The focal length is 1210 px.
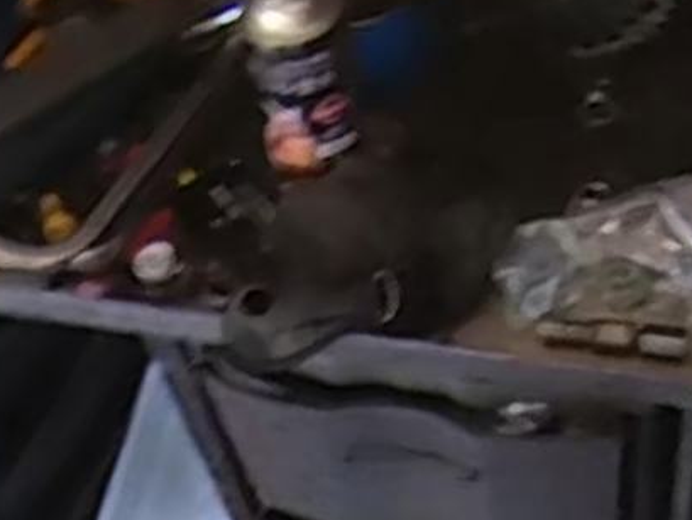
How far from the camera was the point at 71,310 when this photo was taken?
33.02 inches

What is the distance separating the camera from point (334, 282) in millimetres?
770

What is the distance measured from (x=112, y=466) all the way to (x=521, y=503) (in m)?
0.705

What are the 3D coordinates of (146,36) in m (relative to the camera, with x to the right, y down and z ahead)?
(-0.130, -0.148, 0.832)

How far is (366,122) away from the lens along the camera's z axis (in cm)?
90.7

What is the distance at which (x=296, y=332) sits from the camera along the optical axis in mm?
776

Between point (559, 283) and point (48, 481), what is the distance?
2.764ft

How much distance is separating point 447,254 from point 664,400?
166 millimetres

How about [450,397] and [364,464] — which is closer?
[450,397]

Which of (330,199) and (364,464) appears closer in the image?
(330,199)

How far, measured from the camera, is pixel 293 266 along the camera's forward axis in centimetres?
79.1

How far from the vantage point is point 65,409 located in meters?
1.393

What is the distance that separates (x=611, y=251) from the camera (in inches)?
31.12

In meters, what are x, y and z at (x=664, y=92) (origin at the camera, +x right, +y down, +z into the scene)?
(0.241, -0.128, 0.897)

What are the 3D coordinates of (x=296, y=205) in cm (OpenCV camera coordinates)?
(-3.1, -3.6, 81.2)

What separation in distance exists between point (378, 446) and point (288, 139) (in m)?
0.222

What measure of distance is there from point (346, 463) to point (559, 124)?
11.68 inches

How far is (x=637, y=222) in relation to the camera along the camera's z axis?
0.779 m

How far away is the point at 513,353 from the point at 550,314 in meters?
0.034

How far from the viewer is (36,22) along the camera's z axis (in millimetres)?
903
